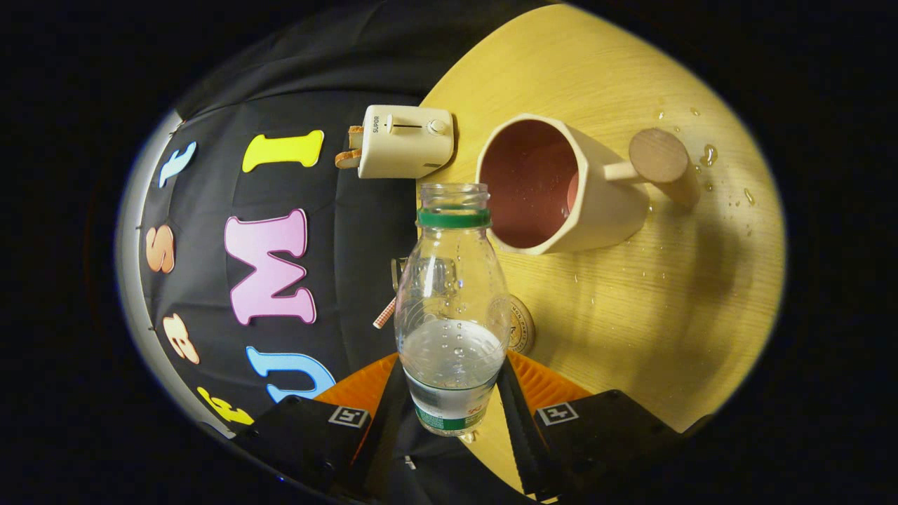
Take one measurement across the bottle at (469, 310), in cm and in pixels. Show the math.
True size ≈ 5.2 cm
Endpoints: (396, 310), (511, 310)
Apparent size = 511 - 396 = 115 px
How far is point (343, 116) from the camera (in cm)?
57.7
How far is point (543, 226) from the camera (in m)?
0.132
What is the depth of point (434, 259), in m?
0.091
